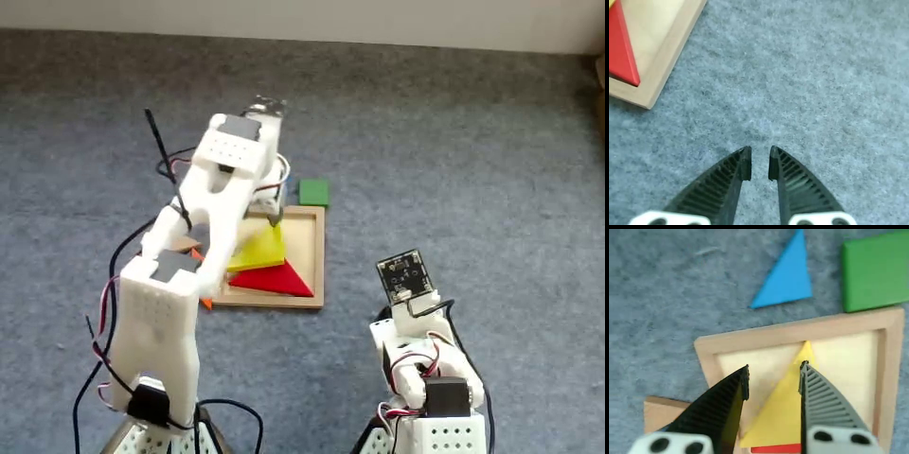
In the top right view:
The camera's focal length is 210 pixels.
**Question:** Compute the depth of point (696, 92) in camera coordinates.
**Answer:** It's about 14.6 cm away.

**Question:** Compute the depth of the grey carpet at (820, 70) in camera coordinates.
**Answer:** It's about 16.7 cm away.

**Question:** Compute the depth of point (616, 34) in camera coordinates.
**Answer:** It's about 13.5 cm away.

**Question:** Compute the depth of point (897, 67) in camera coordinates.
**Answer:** It's about 18.3 cm away.

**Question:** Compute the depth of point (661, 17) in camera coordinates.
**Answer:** It's about 15.0 cm away.

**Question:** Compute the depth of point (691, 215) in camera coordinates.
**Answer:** It's about 7.4 cm away.

